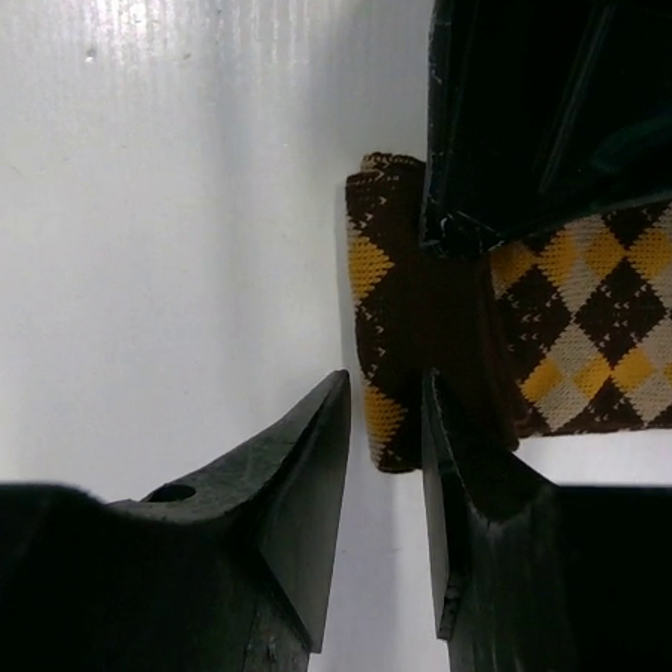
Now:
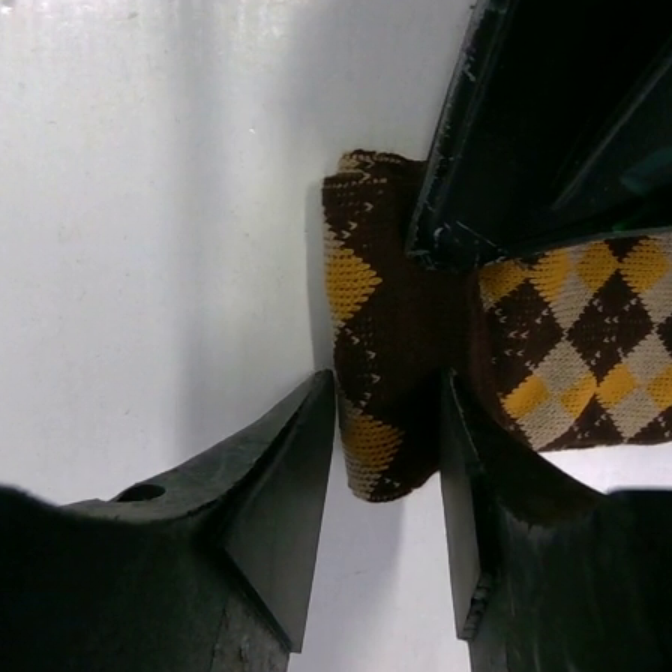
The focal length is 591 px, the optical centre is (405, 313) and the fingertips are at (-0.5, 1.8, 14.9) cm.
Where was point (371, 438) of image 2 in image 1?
[382, 409]
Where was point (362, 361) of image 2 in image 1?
[372, 335]
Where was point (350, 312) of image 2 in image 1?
[365, 292]
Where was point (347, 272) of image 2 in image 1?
[363, 257]
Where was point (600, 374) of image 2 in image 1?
[613, 357]
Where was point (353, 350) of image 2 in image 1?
[366, 325]
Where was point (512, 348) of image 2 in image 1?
[526, 332]
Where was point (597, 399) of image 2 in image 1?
[613, 383]
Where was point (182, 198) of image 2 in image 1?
[228, 205]
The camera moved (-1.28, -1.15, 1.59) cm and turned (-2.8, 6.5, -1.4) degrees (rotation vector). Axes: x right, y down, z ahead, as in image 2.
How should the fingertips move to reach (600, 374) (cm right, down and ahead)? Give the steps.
Match in image 1: (613, 357)
Lens distortion: small
With the camera's turn undone = (613, 357) rotated by (2.8, -6.5, 1.4) degrees = (539, 331)
Shift in x = 539 - 600 = -61 px
Pixels from centre = 539 - 405 = 134 px
Depth = (focal length · move right - pixels from centre · move ahead) / shift = (591 · (-1.28) - 134 · 1.59) / (-61) = (-756.48 - 213.06) / (-61) = -969.54 / (-61) = 15.9 cm
Right of the camera = (x - centre x) · depth / focal length = (600 - 405) · 15.9 / 591 = 5.2 cm
Down from the camera = (y - centre y) · depth / focal length = (374 - 313) · 15.9 / 591 = 1.6 cm
From the fingertips = (right, down, depth) - fingertips = (5.2, 1.6, 15.9) - (-0.5, 1.8, 14.9) = (5.7, -0.2, 1.0) cm
Would closing now pinch that exact spot? no
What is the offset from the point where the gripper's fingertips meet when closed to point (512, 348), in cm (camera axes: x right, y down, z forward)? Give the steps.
Match in image 1: (526, 332)
Lens distortion: small
With the camera's turn undone = (526, 332) rotated by (2.8, -6.5, 1.4) degrees = (457, 305)
Shift in x = 457 - 512 = -55 px
Pixels from centre = 457 - 405 = 52 px
Depth = (focal length · move right - pixels from centre · move ahead) / shift = (591 · (-1.28) - 52 · 1.59) / (-55) = (-756.48 - 82.68) / (-55) = -839.16 / (-55) = 15.3 cm
Right of the camera = (x - centre x) · depth / focal length = (512 - 405) · 15.3 / 591 = 2.8 cm
Down from the camera = (y - centre y) · depth / focal length = (348 - 313) · 15.3 / 591 = 0.9 cm
From the fingertips = (right, down, depth) - fingertips = (2.8, 0.9, 15.3) - (-0.5, 1.8, 14.9) = (3.3, -0.9, 0.4) cm
Would closing now pinch that exact spot? maybe
